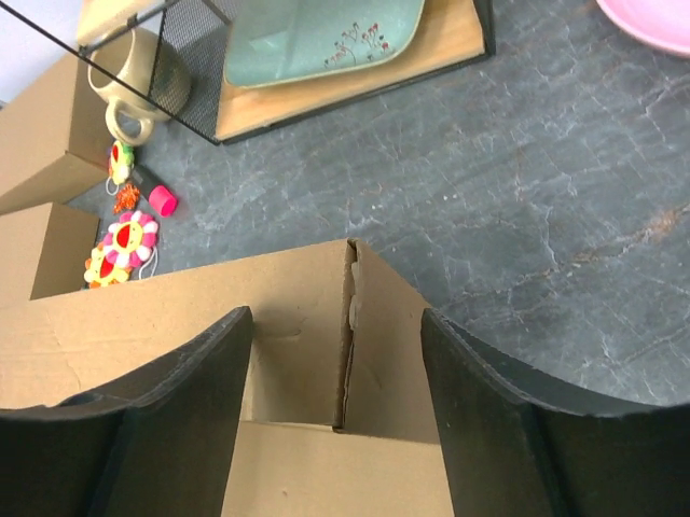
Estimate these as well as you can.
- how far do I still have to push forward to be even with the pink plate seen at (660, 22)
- 7.8 in
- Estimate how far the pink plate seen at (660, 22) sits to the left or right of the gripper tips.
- right 7.9 in
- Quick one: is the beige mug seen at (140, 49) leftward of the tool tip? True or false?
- true
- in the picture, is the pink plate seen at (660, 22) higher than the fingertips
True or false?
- true
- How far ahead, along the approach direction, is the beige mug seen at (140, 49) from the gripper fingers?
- 15.2 in
